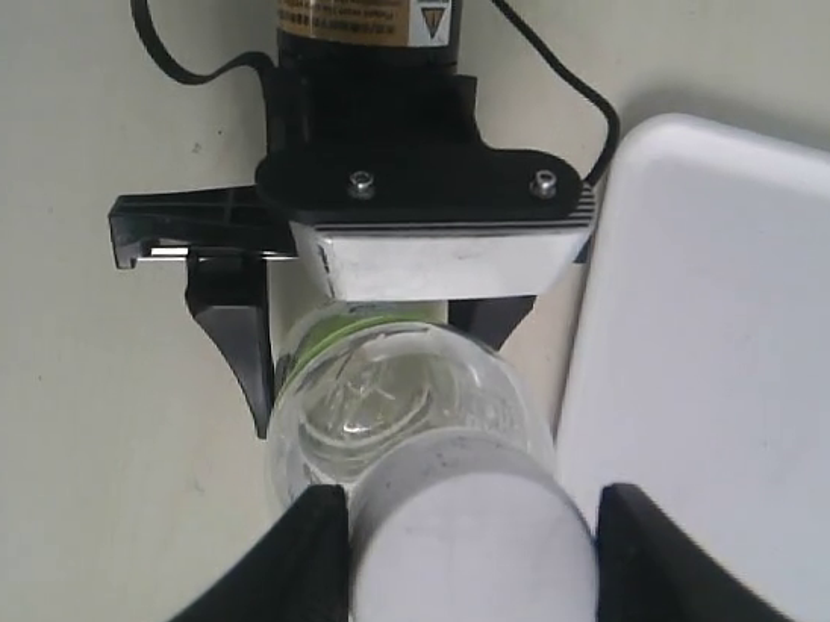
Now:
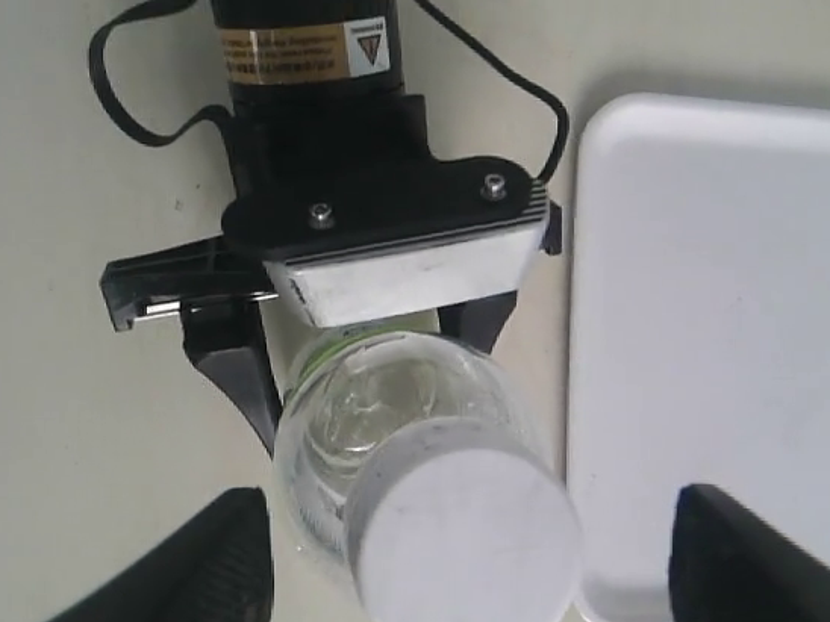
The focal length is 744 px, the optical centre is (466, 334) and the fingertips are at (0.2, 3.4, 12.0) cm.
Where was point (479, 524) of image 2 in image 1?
[490, 556]
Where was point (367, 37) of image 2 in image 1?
[431, 8]
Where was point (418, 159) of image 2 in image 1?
[467, 143]
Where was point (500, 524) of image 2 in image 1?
[512, 559]
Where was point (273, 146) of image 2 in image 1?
[316, 103]
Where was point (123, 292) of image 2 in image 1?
[131, 230]
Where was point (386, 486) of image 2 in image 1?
[397, 501]
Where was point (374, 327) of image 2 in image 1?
[385, 309]
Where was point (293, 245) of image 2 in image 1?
[326, 211]
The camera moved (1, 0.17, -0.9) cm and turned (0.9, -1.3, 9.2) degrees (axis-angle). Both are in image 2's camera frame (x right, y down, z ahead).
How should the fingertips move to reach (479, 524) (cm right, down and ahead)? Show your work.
Same point in image 1: (490, 556)
Lens distortion: small
With the camera's turn undone = (490, 556) rotated by (-0.9, 1.3, -9.2) degrees = (543, 561)
Disparity in x = 543 − 479 = 64 px
Pixels from centre = 543 − 466 = 77 px
Depth = (focal length × move right − pixels from centre × move ahead) / disparity = (744 × 1 − 77 × (-0.9)) / 64 = (744 − (-69.3)) / 64 = 813.3 / 64 = 12.7 cm
Right of the camera = (x − centre x) × depth / focal length = (479 − 466) × 12.7 / 744 = 0.2 cm
Down from the camera = (y − centre y) × depth / focal length = (524 − 334) × 12.7 / 744 = 3.2 cm
From the fingertips = (right, down, depth) − fingertips = (0.2, 3.2, 12.7) − (0.2, 3.4, 12.0) = (0.0, -0.2, 0.7) cm
Would closing now pinch that exact spot? maybe
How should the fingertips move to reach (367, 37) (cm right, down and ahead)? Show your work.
Same point in image 1: (431, 8)
Lens distortion: small
With the camera's turn undone = (431, 8) rotated by (-0.9, 1.3, -9.2) degrees = (398, 31)
Disparity in x = 398 − 367 = 31 px
Pixels from centre = 398 − 466 = -68 px
Depth = (focal length × move right − pixels from centre × move ahead) / disparity = (744 × 1 − (-68) × (-0.9)) / 31 = (744 − 61.2) / 31 = 682.8 / 31 = 22.0 cm
Right of the camera = (x − centre x) × depth / focal length = (367 − 466) × 22.0 / 744 = -2.9 cm
Down from the camera = (y − centre y) × depth / focal length = (37 − 334) × 22.0 / 744 = -8.8 cm
From the fingertips = (right, down, depth) − fingertips = (-2.9, -8.8, 22.0) − (0.2, 3.4, 12.0) = (-3.1, -12.2, 10.0) cm
Would closing now pinch that exact spot? no
